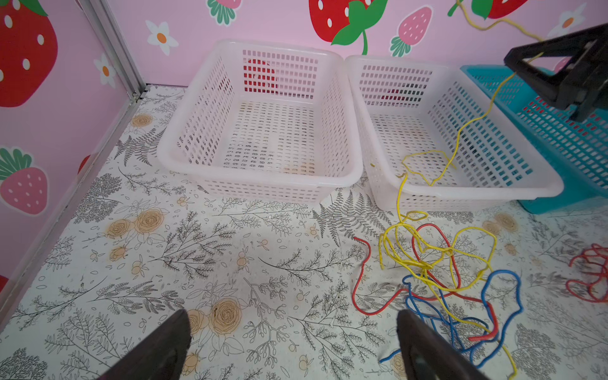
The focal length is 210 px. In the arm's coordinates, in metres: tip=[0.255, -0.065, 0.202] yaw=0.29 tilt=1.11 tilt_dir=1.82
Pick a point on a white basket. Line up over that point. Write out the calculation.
White basket: pixel (264, 117)
Going straight down, the gripper lands at: (279, 351)
Offset right in the image ≈ -0.047 m
Offset up in the image ≈ 0.405 m
Image right, in the arm's axes = (cos(yaw), sin(yaw)) = (cos(0.29), sin(0.29)) = (0.958, 0.286)
Image up, in the arm's axes = (-sin(yaw), cos(yaw)) = (-0.286, 0.958)
Move = offset right * image right + offset up * image up = -0.047 * (0.958, 0.286) + 0.405 * (-0.286, 0.958) = (-0.161, 0.375) m
New position = tip + move = (0.255, -0.065) + (-0.161, 0.375) = (0.094, 0.310) m
Length of the move = sqrt((-0.161)^2 + 0.375^2) = 0.408 m
Already lined up (within 0.02 m)? 0.408 >= 0.02, so no
